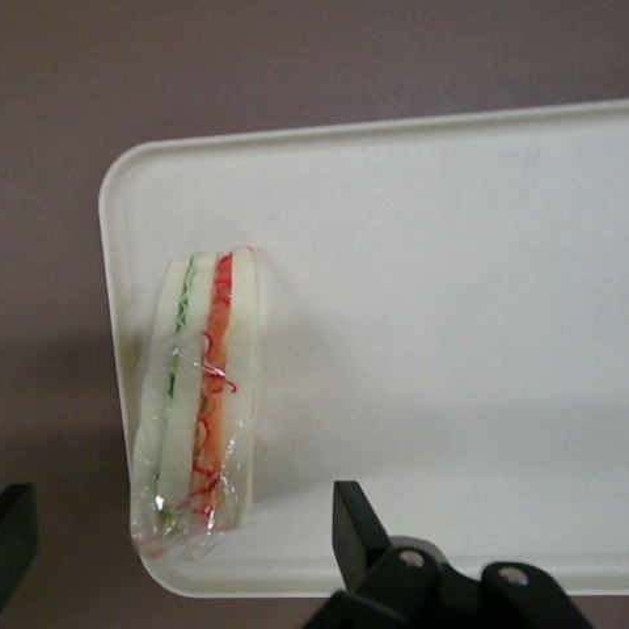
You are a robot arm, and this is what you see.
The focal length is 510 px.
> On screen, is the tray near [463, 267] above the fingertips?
Yes.
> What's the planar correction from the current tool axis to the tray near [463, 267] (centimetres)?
Right by 12.8 centimetres, up by 6.2 centimetres.
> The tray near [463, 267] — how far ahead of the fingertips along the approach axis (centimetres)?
12.2 centimetres.
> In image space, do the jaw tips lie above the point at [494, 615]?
Yes.
